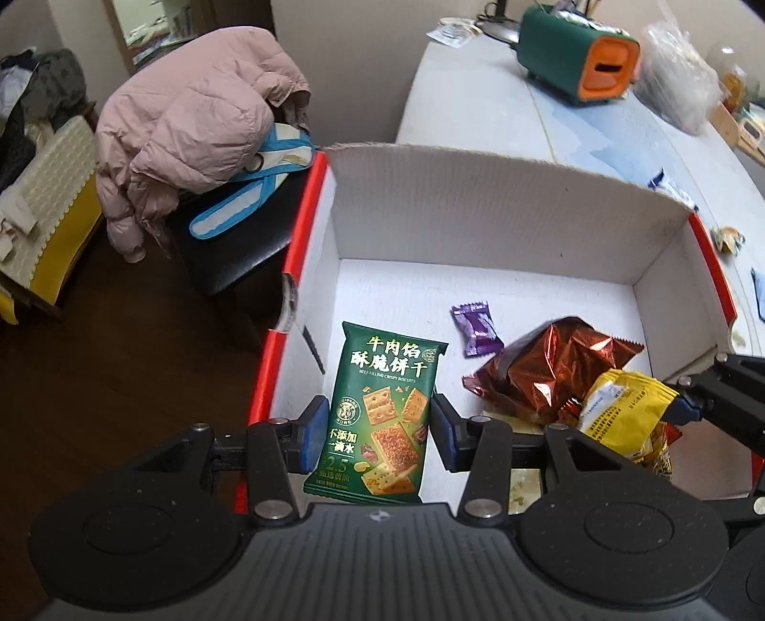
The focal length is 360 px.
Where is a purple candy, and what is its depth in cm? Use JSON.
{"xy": [476, 327], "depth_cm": 24.6}
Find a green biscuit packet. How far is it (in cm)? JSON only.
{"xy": [386, 406], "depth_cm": 15.0}
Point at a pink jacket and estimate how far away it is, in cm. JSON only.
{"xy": [190, 129], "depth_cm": 57.0}
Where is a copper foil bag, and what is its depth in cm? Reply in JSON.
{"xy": [551, 368], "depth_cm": 17.8}
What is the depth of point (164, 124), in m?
0.559
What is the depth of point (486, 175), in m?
0.203
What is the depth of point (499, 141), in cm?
37.2
